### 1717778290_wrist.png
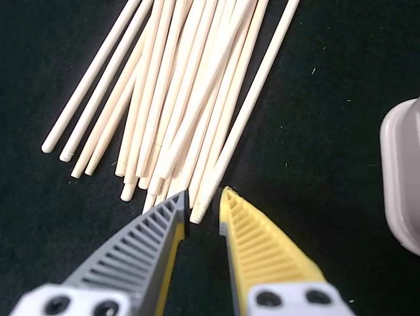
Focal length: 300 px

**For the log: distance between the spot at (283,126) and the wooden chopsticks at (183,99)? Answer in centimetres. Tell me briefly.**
It comes to 5.3cm.

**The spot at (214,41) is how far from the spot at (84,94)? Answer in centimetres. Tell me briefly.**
Best guess: 7.9cm.

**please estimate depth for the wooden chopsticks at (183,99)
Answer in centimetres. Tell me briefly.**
Estimated at 15.5cm.

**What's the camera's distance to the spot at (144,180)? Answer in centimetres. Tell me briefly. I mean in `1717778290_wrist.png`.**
I'd say 15.1cm.

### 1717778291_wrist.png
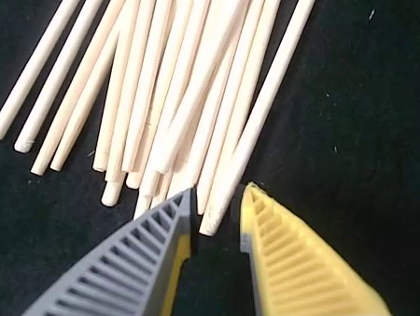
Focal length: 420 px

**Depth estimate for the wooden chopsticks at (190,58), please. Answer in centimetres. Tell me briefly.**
It's about 15.3cm away.

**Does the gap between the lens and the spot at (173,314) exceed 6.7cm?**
Yes.

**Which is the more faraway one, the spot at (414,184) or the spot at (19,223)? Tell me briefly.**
Probably the spot at (19,223).

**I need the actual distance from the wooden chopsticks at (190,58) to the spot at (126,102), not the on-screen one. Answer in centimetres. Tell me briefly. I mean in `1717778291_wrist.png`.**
Looks like 2.8cm.

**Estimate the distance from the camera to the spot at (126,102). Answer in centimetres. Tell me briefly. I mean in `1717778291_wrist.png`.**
15.4cm.

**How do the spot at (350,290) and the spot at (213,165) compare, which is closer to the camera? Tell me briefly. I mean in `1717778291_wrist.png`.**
Closer: the spot at (350,290)

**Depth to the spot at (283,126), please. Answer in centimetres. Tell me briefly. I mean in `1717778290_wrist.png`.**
Depth: 14.9cm.

